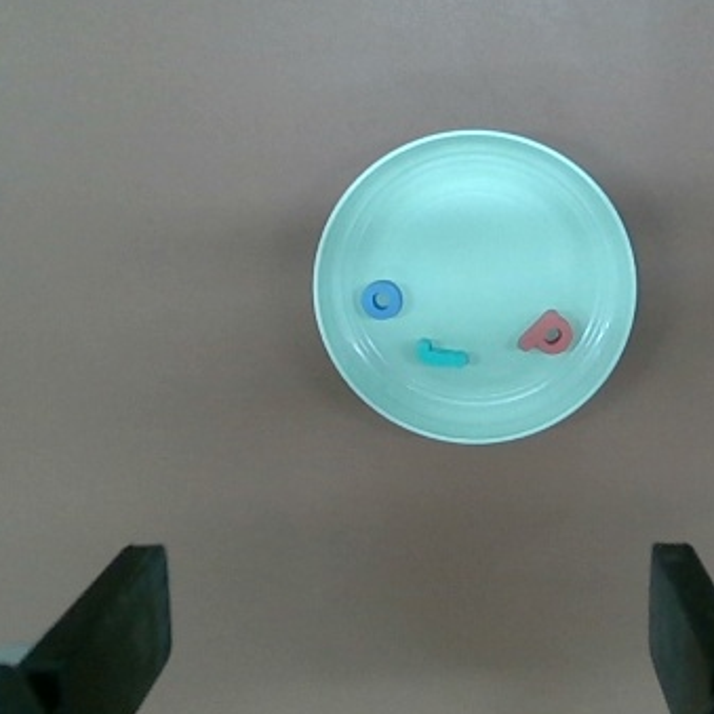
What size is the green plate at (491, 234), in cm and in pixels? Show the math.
Real span ~ 19.6 cm
Edge pixels: (314, 287), (635, 287)
Span in pixels = 635 - 314 = 321 px
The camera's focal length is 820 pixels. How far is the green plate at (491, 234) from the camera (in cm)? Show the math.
Depth = focal length * real span / span in pixels = 820 * 19.6 / 321 = 50.1 cm
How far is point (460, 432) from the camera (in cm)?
52.3
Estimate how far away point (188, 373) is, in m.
0.542
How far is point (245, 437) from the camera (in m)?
0.550
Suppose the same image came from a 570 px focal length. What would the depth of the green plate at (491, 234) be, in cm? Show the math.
Depth = focal length * real span / span in pixels = 570 * 19.6 / 321 = 34.8 cm
